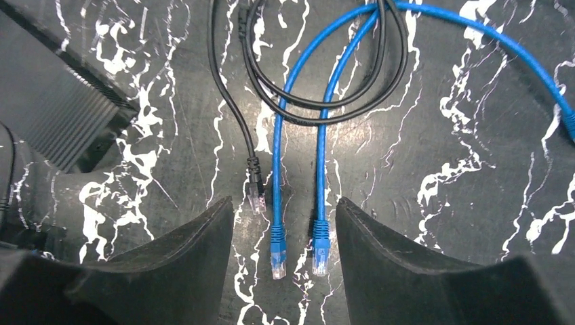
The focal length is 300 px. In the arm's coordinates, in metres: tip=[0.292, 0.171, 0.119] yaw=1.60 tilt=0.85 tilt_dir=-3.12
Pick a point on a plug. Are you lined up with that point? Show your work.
Plug: at (320, 243)
Going straight down, the gripper lands at: (275, 183)
Offset right in the picture ~ 0.036 m
Offset up in the picture ~ -0.047 m
Picture right, in the arm's axes = (cos(yaw), sin(yaw)) = (cos(1.60), sin(1.60)) = (-0.029, 1.000)
Picture up, in the arm's axes = (-sin(yaw), cos(yaw)) = (-1.000, -0.029)
Move = offset right * picture right + offset up * picture up = 0.036 * (-0.029, 1.000) + (-0.047) * (-1.000, -0.029) = (0.046, 0.037) m
New position = tip + move = (0.292, 0.171) + (0.046, 0.037) = (0.338, 0.208) m
Distance to move = sqrt(0.046**2 + 0.037**2) = 0.059 m
Lined up (within 0.02 m)? 0.059 >= 0.02, so no
